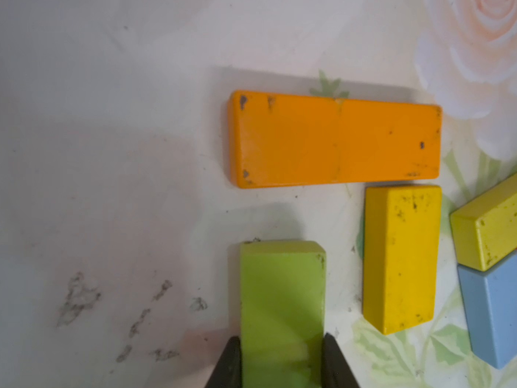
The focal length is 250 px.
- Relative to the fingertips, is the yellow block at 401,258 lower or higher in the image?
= Higher
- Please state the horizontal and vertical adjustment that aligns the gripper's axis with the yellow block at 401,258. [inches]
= right by 2.0 and up by 0.9
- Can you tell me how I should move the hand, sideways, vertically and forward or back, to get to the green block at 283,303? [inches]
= left by 0.0, up by 0.9 and forward by 0.0
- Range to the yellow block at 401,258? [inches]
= 4.1
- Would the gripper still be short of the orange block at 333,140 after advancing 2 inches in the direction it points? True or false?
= False
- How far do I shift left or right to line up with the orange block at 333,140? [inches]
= right by 0.7
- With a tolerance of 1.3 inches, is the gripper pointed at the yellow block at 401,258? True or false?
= False
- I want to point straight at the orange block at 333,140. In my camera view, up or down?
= up
